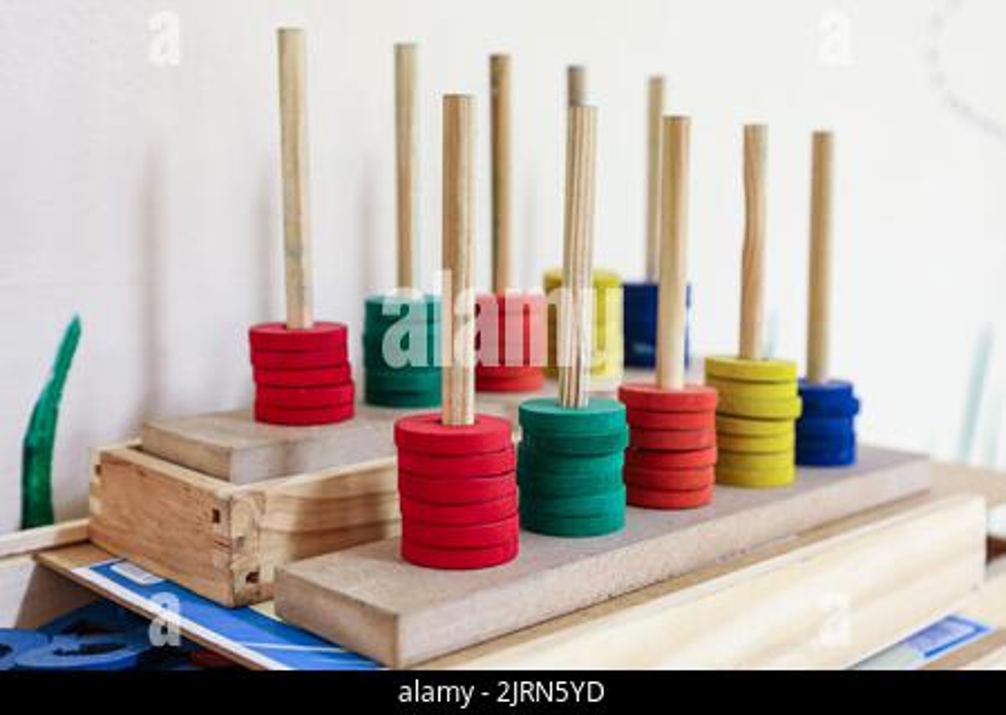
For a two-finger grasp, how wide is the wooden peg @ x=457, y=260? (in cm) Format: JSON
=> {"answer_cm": 0.8}
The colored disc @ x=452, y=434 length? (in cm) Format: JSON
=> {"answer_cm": 3.4}
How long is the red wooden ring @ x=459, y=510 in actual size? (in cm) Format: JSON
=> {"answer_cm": 3.3}
